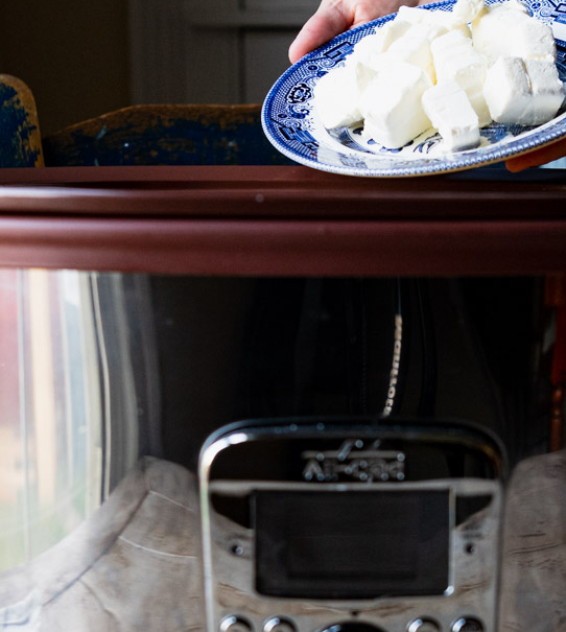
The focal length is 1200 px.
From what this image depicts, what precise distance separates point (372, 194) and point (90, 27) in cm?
162

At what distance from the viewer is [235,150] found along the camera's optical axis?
103 centimetres

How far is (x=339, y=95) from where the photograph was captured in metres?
0.63

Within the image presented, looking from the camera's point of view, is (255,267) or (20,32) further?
(20,32)

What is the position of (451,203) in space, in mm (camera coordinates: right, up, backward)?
(58, 39, -411)

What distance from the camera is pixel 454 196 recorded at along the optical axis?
0.41m

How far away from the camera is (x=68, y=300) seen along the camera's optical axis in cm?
45

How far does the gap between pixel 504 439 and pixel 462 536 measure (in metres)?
0.04

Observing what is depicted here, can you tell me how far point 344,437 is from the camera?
0.44 metres

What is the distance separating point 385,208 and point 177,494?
0.13m

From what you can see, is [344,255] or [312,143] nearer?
[344,255]

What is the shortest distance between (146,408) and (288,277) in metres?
0.07

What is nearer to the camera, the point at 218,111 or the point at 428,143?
the point at 428,143

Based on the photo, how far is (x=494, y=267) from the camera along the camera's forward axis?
0.43 m

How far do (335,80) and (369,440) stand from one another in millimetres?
266

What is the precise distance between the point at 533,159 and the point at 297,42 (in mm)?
206

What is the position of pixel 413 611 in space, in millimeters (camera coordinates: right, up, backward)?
(49, -109, -456)

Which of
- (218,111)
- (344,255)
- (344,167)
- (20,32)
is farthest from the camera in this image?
(20,32)

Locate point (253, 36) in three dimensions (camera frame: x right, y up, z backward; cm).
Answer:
(-5, 47, -198)

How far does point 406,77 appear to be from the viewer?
59 cm

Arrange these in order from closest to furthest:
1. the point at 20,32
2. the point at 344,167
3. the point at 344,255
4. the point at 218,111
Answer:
the point at 344,255
the point at 344,167
the point at 218,111
the point at 20,32

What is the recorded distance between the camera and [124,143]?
1.01 metres

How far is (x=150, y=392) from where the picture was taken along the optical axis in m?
0.45
